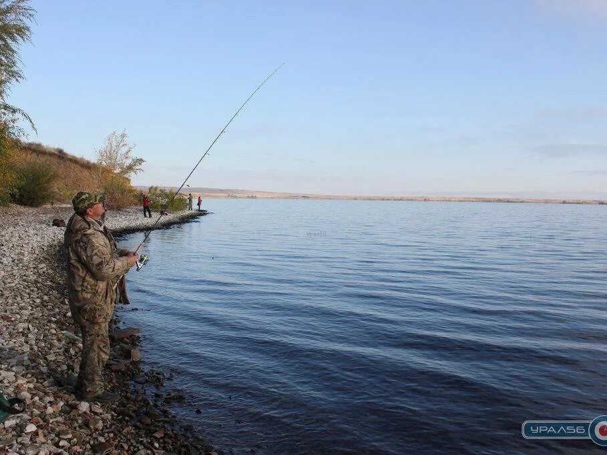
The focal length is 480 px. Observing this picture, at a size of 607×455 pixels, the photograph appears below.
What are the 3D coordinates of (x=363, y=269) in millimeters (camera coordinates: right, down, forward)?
(2877, 2030, 22869)

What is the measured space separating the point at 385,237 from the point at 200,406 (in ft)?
113

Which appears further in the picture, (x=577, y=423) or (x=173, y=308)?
(x=173, y=308)

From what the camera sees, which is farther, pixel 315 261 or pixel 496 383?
pixel 315 261

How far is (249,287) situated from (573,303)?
37.2 ft

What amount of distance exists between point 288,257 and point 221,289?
9890 mm

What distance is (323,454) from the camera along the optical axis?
257 inches

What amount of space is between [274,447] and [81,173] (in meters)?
50.2

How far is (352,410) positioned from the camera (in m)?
7.83

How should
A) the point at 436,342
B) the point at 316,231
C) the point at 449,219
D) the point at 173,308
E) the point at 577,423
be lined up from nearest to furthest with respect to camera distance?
the point at 577,423 → the point at 436,342 → the point at 173,308 → the point at 316,231 → the point at 449,219

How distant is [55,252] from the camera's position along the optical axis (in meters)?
20.0

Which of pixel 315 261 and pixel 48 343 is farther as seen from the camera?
pixel 315 261

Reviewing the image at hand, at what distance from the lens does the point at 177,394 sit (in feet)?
26.4

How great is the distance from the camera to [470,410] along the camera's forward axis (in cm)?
791

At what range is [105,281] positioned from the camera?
598 centimetres

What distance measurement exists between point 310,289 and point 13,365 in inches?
464

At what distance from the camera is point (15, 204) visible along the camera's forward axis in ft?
105

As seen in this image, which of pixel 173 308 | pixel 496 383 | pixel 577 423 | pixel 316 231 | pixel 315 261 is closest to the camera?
pixel 577 423

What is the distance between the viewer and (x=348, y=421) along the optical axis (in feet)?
24.4

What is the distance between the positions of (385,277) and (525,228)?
42112 mm

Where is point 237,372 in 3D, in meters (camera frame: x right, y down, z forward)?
(-1.28, 2.81, 9.30)

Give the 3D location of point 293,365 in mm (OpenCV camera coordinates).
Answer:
(-203, 2824, 9816)

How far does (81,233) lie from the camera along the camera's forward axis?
19.0 ft
